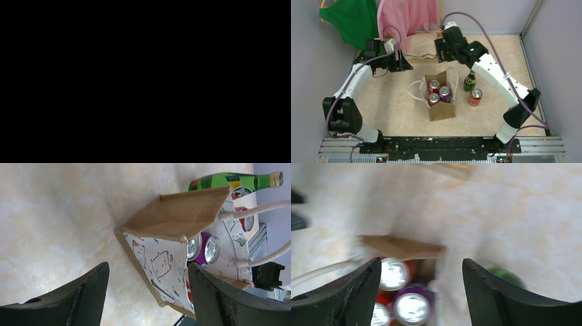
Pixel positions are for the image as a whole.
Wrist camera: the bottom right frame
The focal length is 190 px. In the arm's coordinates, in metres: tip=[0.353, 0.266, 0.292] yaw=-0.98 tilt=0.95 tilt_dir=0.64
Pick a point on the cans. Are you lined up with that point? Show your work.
Cans: pixel (410, 305)
Spot straight below the gripper: (429, 255)
Offset right in the picture ≈ -0.031 m
Offset up in the picture ≈ -0.082 m
Picture right, in the arm's axes = (cos(yaw), sin(yaw)) = (cos(-0.98), sin(-0.98)) = (0.557, -0.830)
Picture up, in the arm's axes = (-sin(yaw), cos(yaw)) = (0.830, 0.557)
Move = offset right × picture right + offset up × picture up = -0.031 × (0.557, -0.830) + (-0.082) × (0.830, 0.557) = (-0.085, -0.020) m
New position = tip + move = (0.353, 0.266) + (-0.085, -0.020) = (0.268, 0.246) m
Length of the move = √((-0.085)² + (-0.020)²) = 0.087 m
Lined up (within 0.02 m)? 0.087 ≥ 0.02, so no
